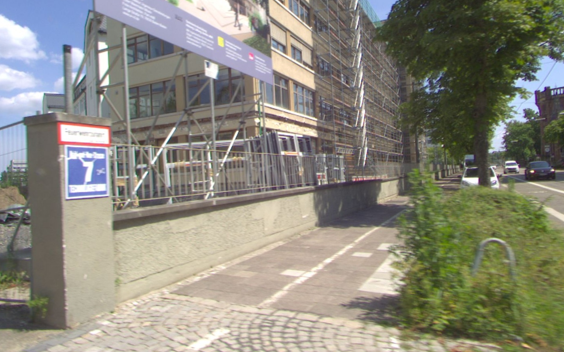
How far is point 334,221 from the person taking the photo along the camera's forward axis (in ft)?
36.5

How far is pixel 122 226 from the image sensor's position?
444 centimetres

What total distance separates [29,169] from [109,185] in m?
0.74

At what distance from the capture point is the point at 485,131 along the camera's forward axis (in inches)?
489

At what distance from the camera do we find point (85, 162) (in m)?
3.91

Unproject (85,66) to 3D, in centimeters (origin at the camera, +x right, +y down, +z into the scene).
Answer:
(-288, -154, 577)

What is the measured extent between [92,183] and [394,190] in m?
17.2

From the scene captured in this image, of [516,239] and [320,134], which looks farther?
[320,134]

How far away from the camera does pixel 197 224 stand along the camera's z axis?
5658mm

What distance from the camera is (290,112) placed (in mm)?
30807

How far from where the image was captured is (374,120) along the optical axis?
51.1 metres

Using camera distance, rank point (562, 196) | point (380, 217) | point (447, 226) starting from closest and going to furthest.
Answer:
point (447, 226) < point (380, 217) < point (562, 196)

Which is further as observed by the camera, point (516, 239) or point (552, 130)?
point (552, 130)

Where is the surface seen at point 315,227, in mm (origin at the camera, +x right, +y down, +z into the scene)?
(827, 1220, 9810)

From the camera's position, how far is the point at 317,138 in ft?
120

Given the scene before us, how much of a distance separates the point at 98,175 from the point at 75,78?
0.97 metres

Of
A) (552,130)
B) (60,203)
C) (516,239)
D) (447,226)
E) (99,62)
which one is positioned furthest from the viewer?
(552,130)

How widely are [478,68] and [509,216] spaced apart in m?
5.66

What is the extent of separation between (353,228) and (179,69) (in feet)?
17.5

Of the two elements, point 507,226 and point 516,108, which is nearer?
point 507,226

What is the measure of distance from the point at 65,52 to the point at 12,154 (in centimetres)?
121

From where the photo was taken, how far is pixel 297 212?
885cm

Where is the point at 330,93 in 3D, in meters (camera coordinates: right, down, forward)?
(4.95, -8.15, 40.25)
